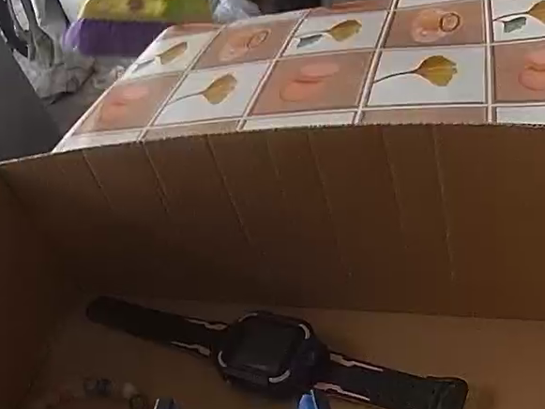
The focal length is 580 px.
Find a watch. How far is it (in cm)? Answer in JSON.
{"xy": [270, 355], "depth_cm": 27.9}
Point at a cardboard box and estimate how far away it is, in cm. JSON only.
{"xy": [431, 249], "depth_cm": 24.3}
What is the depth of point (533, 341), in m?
0.247
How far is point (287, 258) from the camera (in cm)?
28.2
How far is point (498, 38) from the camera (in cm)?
43.2
